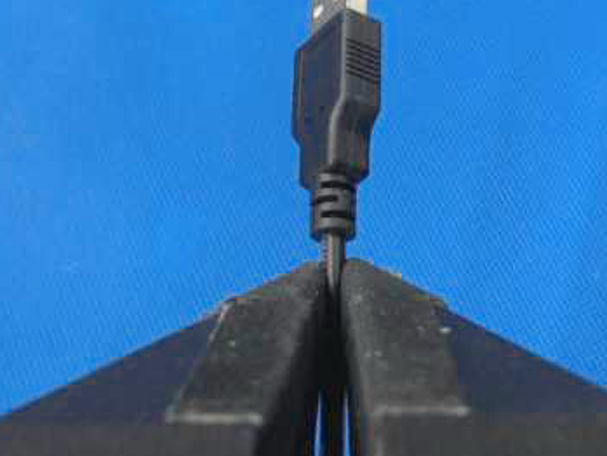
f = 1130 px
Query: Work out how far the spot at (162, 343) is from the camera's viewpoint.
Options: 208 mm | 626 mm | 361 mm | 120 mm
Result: 120 mm
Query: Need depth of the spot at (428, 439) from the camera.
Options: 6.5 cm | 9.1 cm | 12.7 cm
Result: 9.1 cm
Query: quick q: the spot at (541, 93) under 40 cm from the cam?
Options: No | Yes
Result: Yes
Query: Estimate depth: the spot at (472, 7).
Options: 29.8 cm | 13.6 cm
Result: 29.8 cm
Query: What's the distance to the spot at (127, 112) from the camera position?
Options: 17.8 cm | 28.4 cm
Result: 28.4 cm
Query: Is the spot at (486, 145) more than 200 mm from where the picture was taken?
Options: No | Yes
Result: Yes
